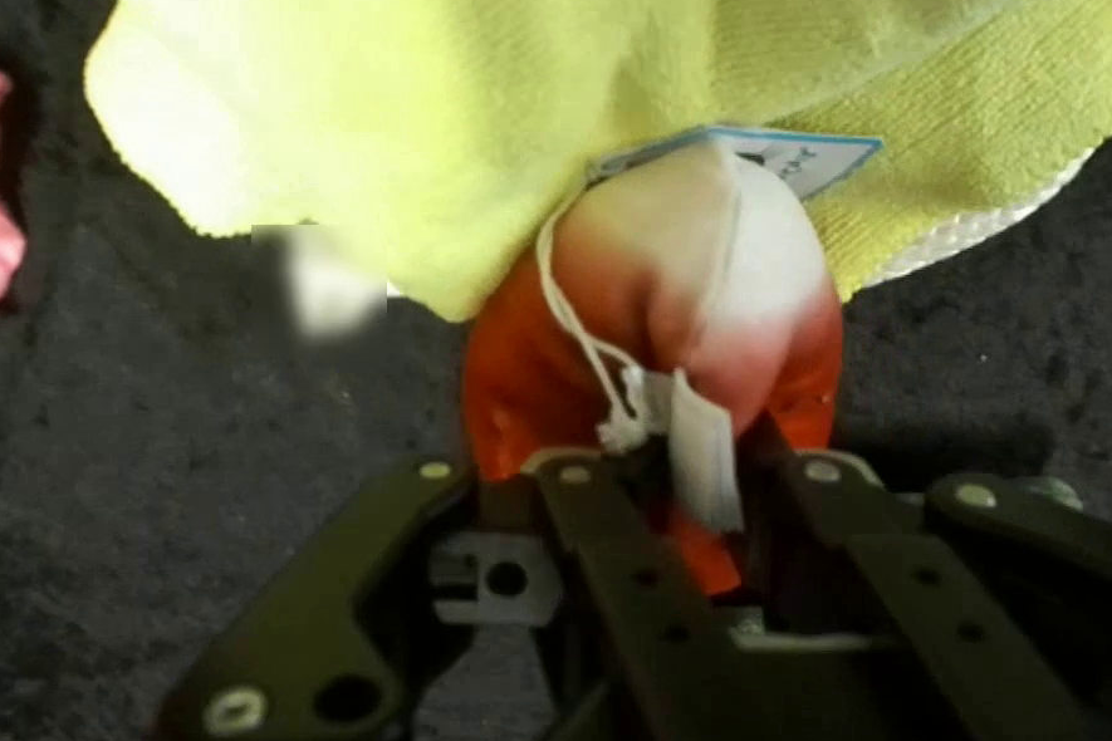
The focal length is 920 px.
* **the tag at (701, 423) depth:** 13 centimeters
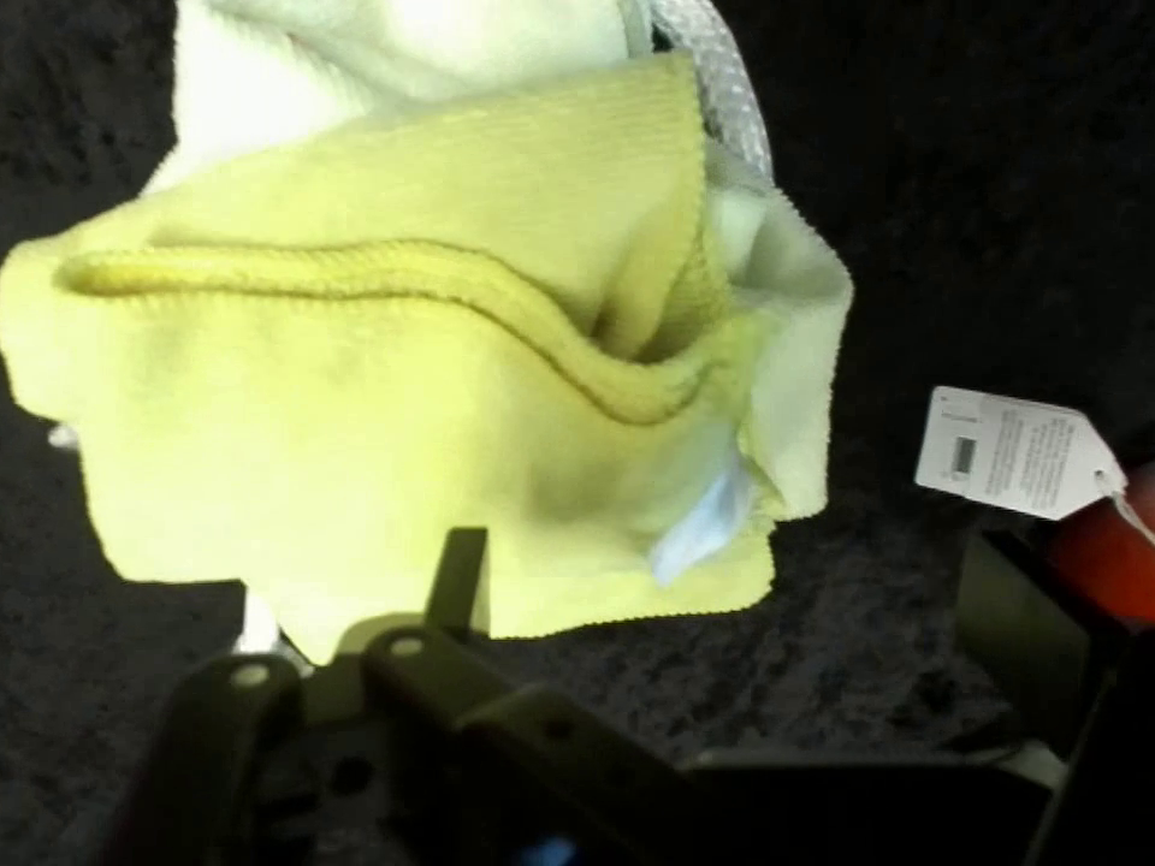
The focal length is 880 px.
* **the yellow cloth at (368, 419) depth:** 17 centimeters
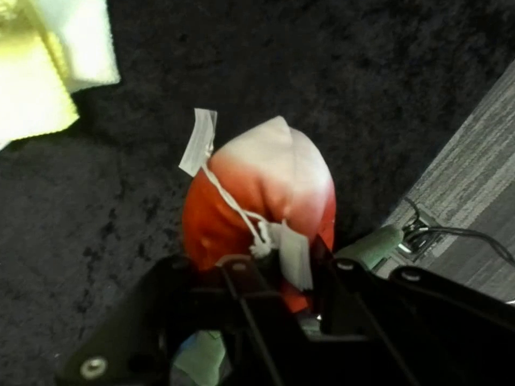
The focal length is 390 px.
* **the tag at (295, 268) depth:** 14 centimeters
